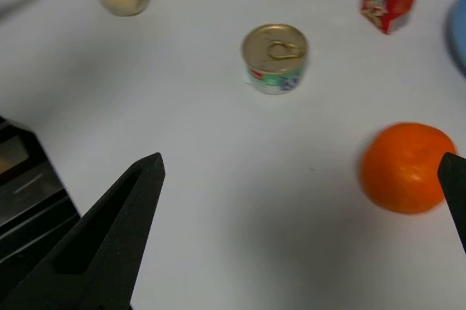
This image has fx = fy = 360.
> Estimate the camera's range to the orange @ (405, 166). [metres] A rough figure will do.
0.26 m.
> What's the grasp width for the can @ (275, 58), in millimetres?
62 mm.
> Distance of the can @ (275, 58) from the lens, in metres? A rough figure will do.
0.35 m.
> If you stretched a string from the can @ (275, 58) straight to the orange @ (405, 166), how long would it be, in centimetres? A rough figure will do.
17 cm.
